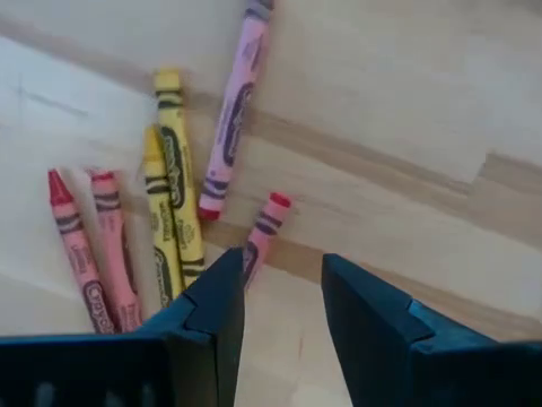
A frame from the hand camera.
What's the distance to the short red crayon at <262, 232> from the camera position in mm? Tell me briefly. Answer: That's 136 mm.
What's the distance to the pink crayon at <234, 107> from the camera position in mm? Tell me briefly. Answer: That's 126 mm.
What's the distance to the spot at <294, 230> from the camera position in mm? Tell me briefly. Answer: That's 140 mm.
